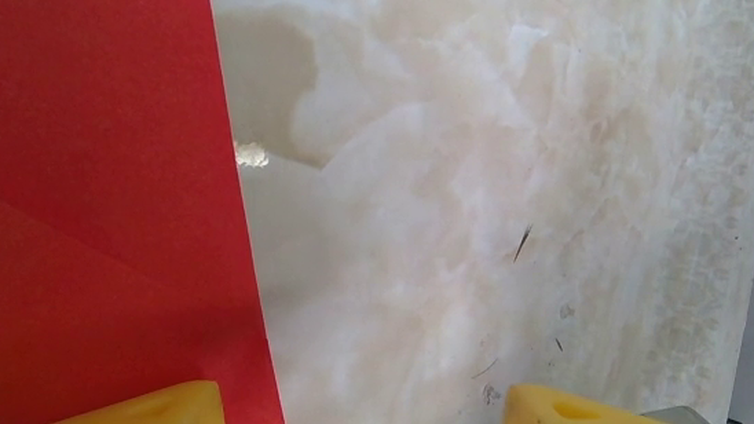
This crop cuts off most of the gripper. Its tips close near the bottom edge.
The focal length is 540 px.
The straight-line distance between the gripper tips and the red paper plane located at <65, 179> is 60 millimeters.
